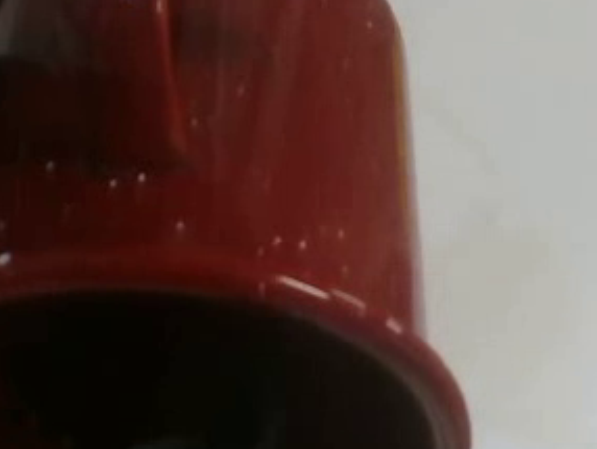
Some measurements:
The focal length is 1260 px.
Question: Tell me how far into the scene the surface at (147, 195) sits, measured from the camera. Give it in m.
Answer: 0.166 meters

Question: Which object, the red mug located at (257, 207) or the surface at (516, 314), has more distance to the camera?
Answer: The surface at (516, 314)

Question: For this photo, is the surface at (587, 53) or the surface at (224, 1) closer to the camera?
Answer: The surface at (224, 1)

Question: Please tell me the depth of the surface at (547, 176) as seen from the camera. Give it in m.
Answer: 0.399 meters

